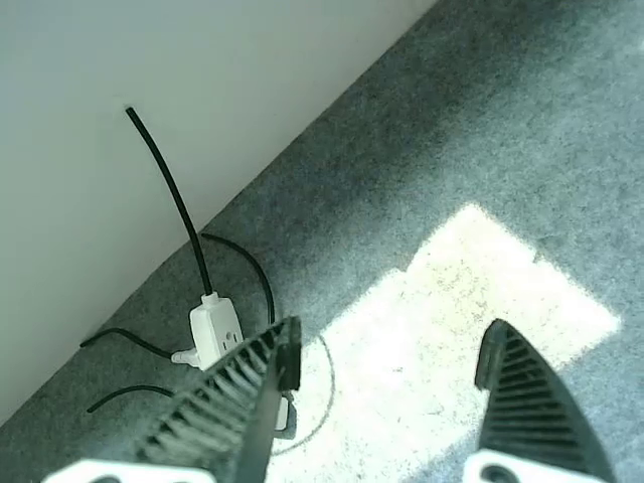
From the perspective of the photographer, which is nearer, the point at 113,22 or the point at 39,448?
the point at 113,22

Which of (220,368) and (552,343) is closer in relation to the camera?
(220,368)

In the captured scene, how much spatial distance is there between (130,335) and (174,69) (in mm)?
227

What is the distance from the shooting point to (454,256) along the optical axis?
11.65 inches

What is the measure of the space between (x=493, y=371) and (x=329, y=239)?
238 millimetres

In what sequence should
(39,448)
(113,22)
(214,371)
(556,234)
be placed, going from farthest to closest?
(39,448)
(556,234)
(113,22)
(214,371)

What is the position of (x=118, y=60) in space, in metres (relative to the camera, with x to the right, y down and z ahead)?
(-0.122, -0.103, 0.258)

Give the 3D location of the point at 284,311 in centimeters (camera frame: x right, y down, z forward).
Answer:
(-3.7, 5.2, 33.7)

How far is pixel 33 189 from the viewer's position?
11.22 inches

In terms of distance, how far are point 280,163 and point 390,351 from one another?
0.178 metres

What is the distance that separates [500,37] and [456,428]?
265 mm

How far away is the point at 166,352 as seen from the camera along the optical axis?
368 millimetres

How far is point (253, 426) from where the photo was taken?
0.090 meters

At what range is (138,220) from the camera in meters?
0.350

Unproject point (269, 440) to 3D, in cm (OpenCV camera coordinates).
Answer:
(-1.4, 4.4, 10.2)

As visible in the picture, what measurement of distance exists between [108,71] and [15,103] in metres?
0.051

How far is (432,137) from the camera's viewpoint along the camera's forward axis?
326mm

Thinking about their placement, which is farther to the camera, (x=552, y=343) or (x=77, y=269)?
(x=77, y=269)

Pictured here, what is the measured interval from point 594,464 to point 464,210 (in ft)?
0.771

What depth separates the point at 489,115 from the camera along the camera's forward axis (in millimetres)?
312

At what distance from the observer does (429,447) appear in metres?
0.272

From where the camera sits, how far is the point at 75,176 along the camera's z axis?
0.295 meters

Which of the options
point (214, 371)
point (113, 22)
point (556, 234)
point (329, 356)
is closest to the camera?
point (214, 371)
